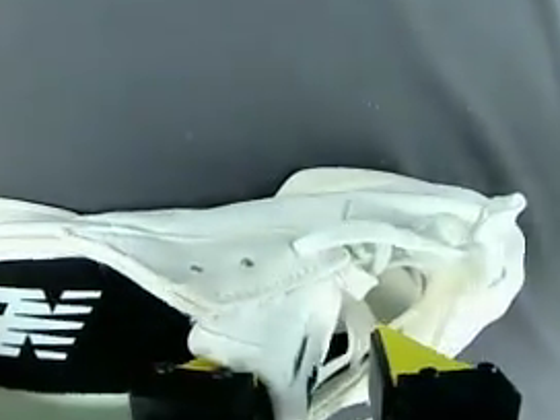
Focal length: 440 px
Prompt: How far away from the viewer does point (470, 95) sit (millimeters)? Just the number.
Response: 230

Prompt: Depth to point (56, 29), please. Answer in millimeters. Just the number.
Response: 166

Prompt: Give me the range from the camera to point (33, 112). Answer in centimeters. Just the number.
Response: 16.7

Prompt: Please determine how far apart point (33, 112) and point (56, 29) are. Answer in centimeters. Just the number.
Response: 3.8

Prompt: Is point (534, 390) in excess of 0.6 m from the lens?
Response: no

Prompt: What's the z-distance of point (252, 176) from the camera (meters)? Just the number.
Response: 0.198

